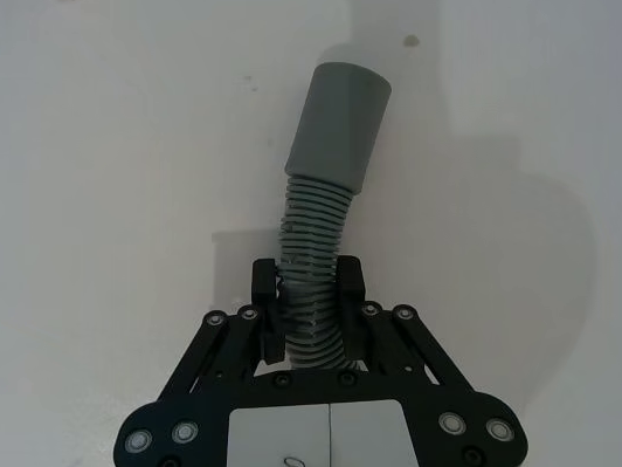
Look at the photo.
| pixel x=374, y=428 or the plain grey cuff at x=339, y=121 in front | pixel x=374, y=428 |
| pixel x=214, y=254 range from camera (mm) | 162 |
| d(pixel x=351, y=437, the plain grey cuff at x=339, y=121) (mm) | 90 |
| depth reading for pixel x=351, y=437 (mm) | 102 |
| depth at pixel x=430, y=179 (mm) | 159 |
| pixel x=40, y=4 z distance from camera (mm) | 153 |
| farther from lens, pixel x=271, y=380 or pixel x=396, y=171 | pixel x=396, y=171 |
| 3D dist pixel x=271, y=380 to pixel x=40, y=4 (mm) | 149 |
